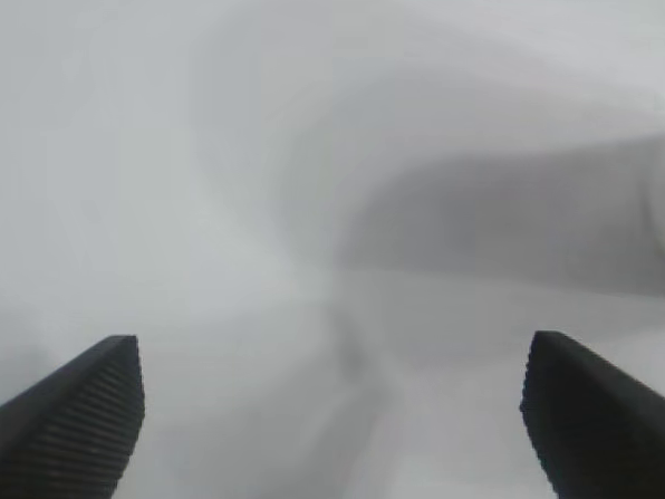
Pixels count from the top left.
<question>From where this photo was taken, how far away is the point at (69, 72) (inches)? No need to be exact. Don't use digits.</question>
<answer>Ten inches</answer>
<question>Tell me how far it is between the point at (659, 160) and the point at (113, 94). Measure in inches. No need to be exact. Don't use digits.</question>
<answer>Nine inches</answer>
<question>What depth does the camera see the point at (600, 57) at (inches)? No need to be exact. Don't use digits.</question>
<answer>Ten inches</answer>
<question>Any idea how far the point at (423, 38) is from the point at (41, 299) (inches)? No need to be exact. Don't use digits.</question>
<answer>Eight inches</answer>
<question>How much distance separates the camera from the point at (41, 299) (inches)? No need to be exact. Don't use digits.</question>
<answer>Nine inches</answer>
<question>So is the point at (659, 160) further from the camera than 20 inches, would you say?</question>
<answer>No</answer>
<question>distance from camera to the point at (423, 38) (inches)? No need to be exact. Don't use digits.</question>
<answer>Ten inches</answer>
<question>Please estimate how far the point at (590, 78) lies from the point at (69, 72). Measure in inches. No need to be exact. Don't use digits.</question>
<answer>Nine inches</answer>
